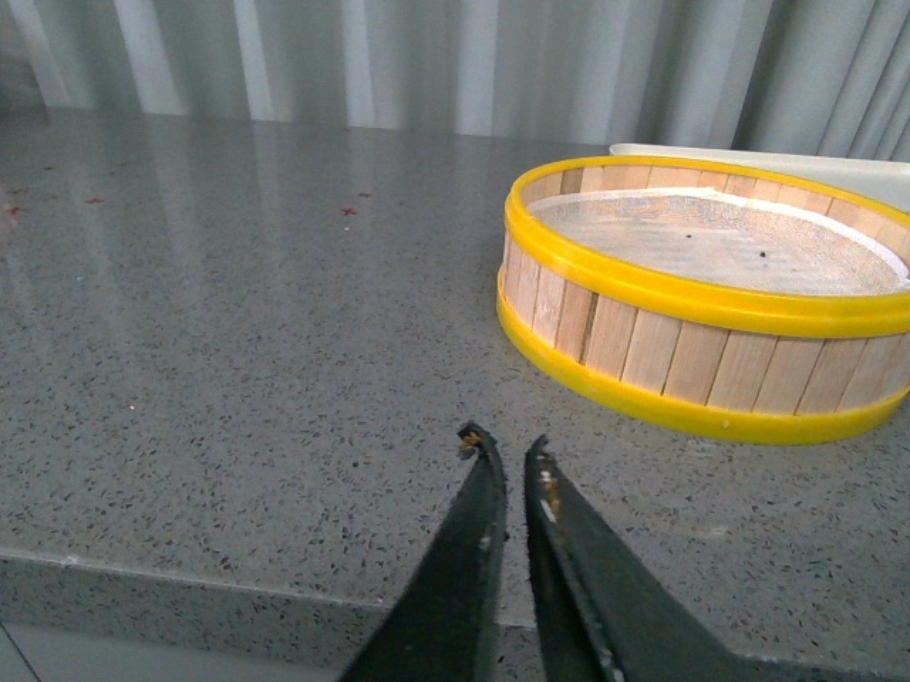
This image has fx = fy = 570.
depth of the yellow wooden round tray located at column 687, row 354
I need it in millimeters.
Around 222 mm.
